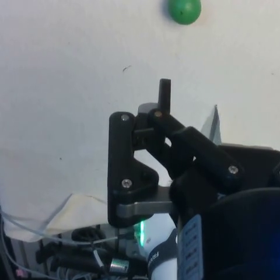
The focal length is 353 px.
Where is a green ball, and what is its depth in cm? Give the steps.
Pixel: (184, 10)
Edge pixels: (167, 12), (200, 12)
Span in the image = 200 - 167 = 33 px
Actual span: about 4.3 cm
Distance from the camera = focal length * actual span / span in the image = 353 * 4.3 / 33 = 46.0 cm
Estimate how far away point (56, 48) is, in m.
0.505
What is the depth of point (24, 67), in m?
0.518
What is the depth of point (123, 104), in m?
0.570
